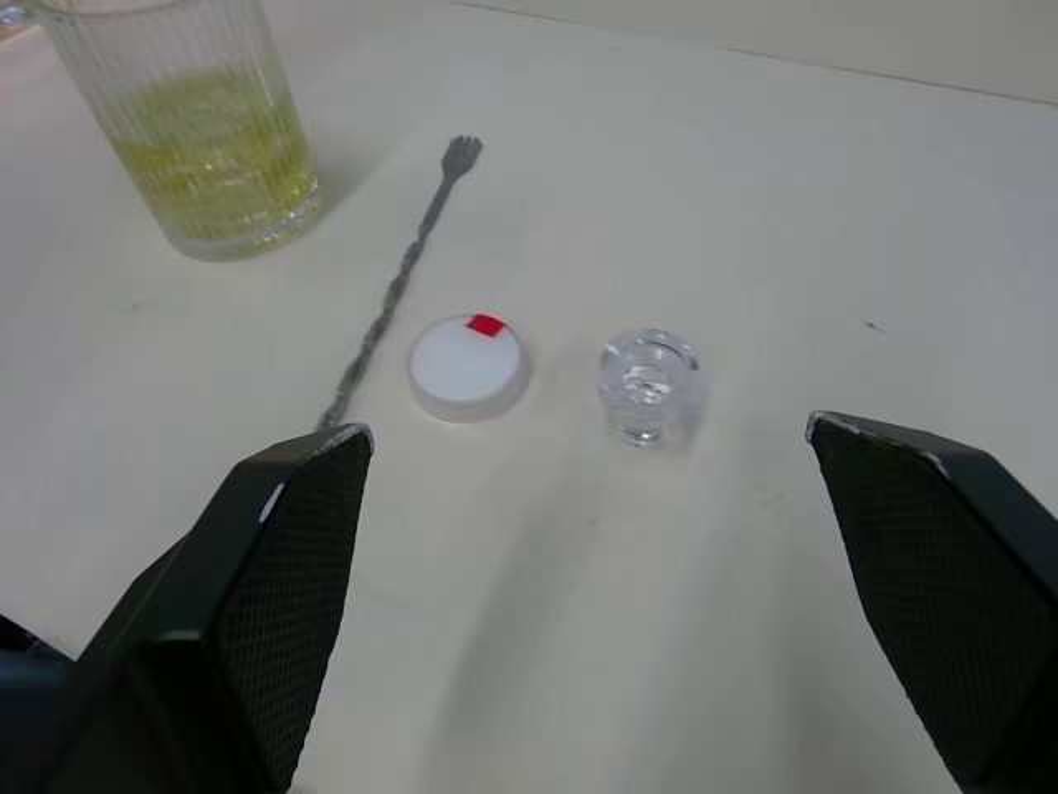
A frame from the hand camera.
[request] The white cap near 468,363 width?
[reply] Around 3.7 cm
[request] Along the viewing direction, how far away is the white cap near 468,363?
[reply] Around 21.1 cm
